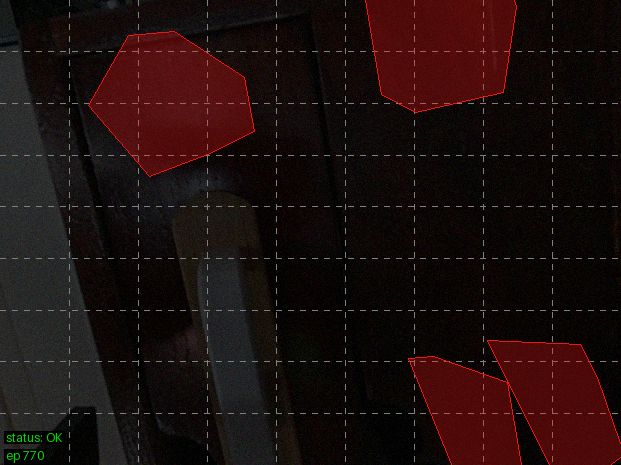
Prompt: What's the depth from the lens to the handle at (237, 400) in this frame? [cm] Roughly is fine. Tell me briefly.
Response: Roughly 14 cm from the viewpoint.

